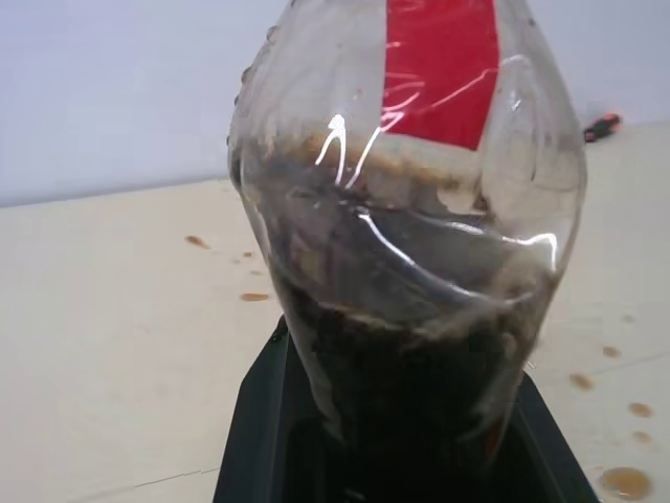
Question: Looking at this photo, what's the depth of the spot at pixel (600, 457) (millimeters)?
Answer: 174

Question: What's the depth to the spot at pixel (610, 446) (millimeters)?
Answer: 179

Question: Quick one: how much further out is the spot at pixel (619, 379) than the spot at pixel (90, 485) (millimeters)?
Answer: 35

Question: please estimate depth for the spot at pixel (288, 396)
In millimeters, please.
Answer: 62

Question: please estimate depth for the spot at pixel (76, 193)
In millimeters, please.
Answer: 481

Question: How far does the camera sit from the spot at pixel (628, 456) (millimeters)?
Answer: 174

